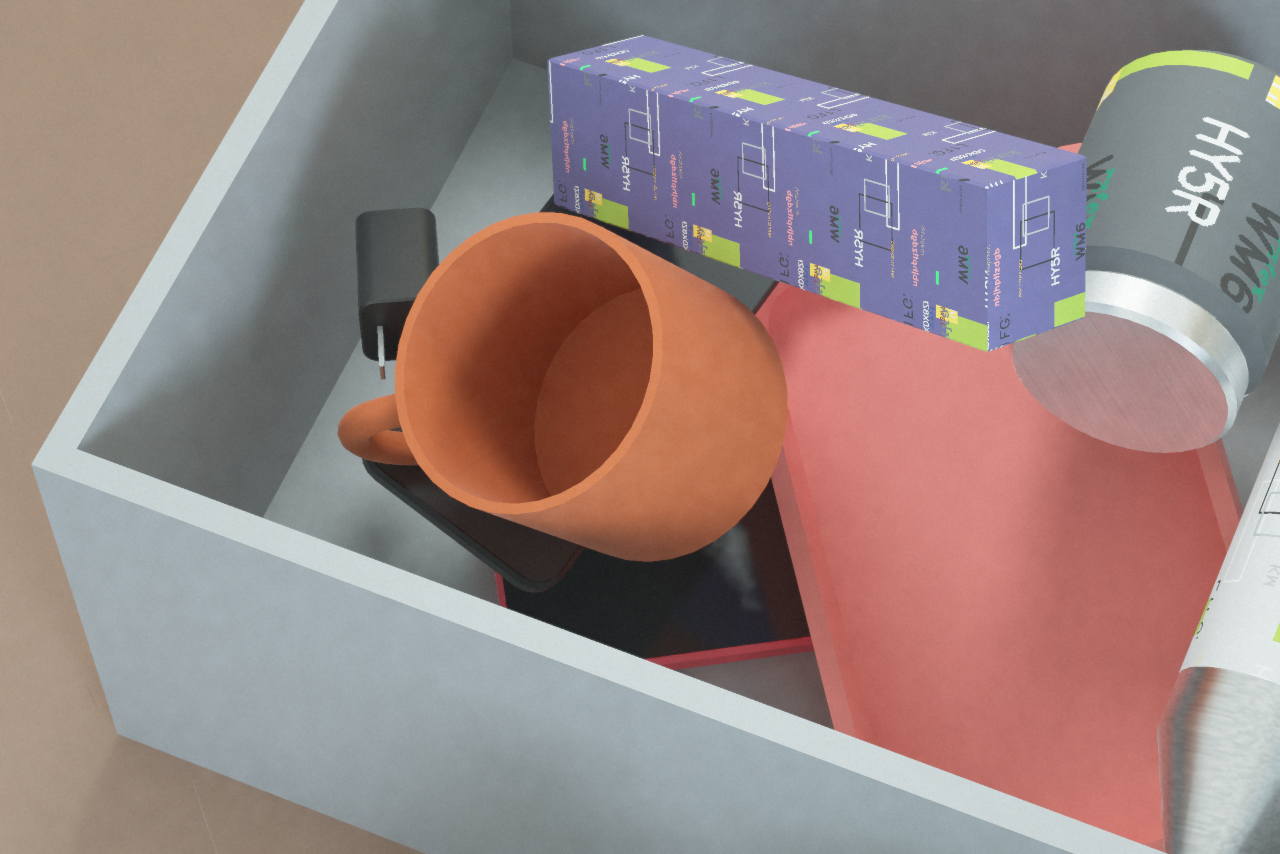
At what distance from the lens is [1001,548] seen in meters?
1.064

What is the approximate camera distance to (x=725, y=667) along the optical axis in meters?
1.091

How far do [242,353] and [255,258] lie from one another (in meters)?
0.034

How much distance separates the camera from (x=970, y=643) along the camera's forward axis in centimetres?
106.0

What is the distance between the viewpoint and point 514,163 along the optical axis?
1193mm

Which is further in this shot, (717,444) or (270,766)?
(270,766)

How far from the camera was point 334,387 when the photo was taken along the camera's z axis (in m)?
1.146

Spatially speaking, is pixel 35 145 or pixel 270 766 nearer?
pixel 270 766

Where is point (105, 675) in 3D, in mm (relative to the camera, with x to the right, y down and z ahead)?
(-164, 76, 1047)

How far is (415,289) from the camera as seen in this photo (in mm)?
1021

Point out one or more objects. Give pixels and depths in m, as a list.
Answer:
- charger [391, 274]: 1.026 m
- jar [1171, 257]: 0.959 m

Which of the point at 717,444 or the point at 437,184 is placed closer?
the point at 717,444

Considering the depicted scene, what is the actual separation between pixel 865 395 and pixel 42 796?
0.951 ft

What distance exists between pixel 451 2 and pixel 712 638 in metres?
0.228

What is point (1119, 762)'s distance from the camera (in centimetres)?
103.6

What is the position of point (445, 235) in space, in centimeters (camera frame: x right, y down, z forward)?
(-6.7, -6.6, 117.8)

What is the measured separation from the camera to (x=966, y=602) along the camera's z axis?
106.4 centimetres

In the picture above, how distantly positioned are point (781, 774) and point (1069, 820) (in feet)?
0.258
